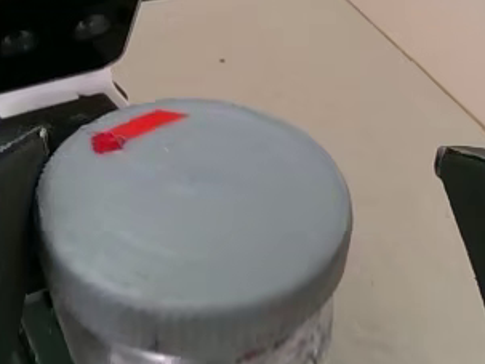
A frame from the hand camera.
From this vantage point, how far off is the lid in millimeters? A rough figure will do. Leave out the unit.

89

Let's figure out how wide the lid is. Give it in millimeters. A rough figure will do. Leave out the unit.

43

